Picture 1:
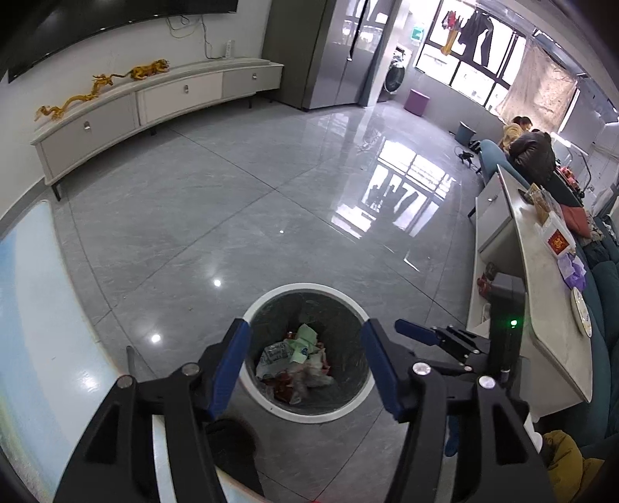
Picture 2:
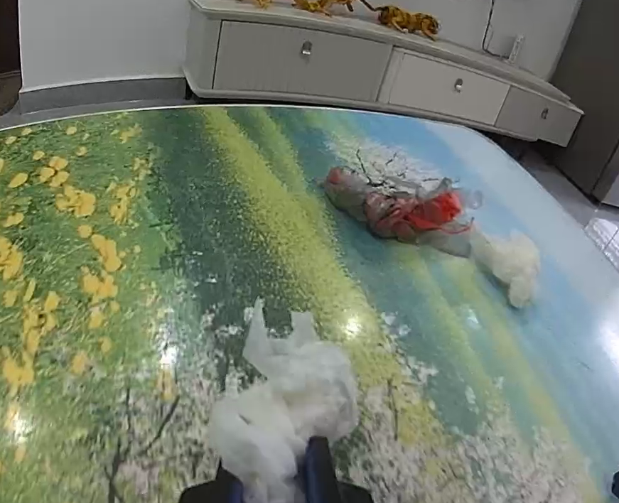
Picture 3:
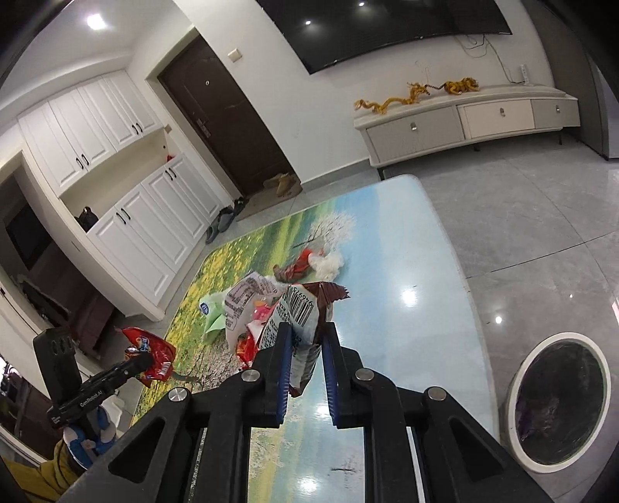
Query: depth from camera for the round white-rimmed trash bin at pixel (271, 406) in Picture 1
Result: Around 30.1 cm
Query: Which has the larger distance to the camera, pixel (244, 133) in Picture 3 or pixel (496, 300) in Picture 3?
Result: Pixel (244, 133) in Picture 3
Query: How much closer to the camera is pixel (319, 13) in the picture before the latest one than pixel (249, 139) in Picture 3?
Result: 83.2 cm
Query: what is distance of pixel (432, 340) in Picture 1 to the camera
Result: Around 22.6 cm
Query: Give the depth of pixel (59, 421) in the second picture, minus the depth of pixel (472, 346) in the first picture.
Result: -6.2 cm
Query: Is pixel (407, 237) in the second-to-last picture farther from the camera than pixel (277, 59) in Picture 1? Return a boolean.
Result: False
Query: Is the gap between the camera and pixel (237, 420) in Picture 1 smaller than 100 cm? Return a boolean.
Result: True
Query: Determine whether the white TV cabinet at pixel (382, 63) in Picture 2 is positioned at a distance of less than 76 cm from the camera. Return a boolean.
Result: False
